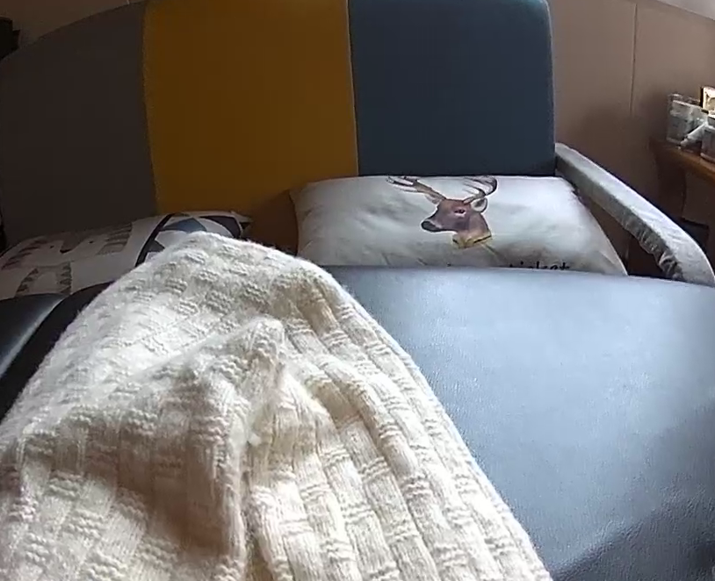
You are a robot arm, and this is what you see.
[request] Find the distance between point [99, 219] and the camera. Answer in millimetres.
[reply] 1006 millimetres
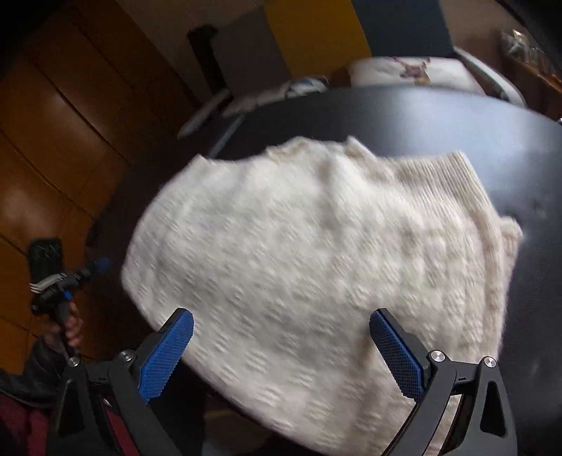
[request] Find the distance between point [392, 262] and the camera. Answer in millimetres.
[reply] 113 millimetres
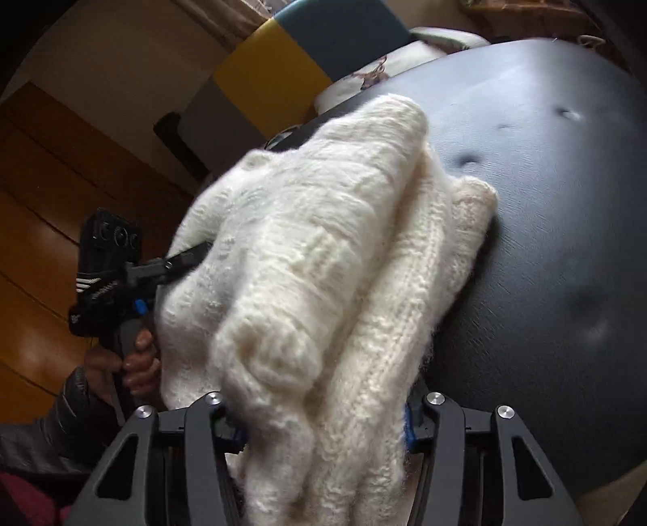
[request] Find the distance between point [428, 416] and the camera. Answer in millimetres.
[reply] 74 millimetres
